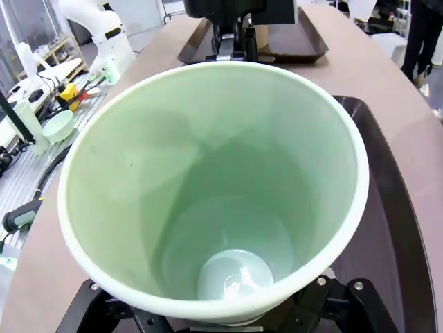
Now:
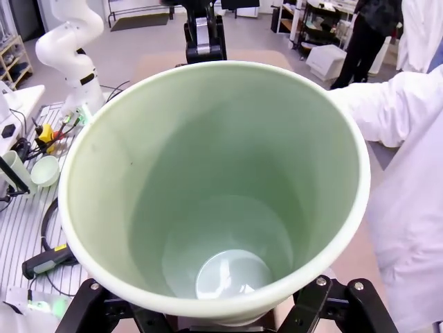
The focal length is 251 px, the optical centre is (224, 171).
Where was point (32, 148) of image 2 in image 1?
[53, 107]
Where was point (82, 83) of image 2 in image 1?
[107, 37]
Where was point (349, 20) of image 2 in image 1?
[406, 8]
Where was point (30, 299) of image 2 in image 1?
[1, 253]
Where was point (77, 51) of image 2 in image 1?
[104, 6]
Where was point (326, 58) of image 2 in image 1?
[388, 44]
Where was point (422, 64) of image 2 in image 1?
out of view
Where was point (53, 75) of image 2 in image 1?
hidden
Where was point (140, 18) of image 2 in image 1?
hidden
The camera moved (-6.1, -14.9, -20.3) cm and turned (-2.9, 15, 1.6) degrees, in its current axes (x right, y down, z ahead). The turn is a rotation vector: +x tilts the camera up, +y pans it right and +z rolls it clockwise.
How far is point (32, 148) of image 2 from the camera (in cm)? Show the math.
In image 1: (53, 107)
Lens distortion: too large to triangulate
Depth ≈ 73.5 cm
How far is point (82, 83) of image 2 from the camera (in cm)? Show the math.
In image 1: (107, 37)
Lens distortion: too large to triangulate
Depth ≈ 73.2 cm
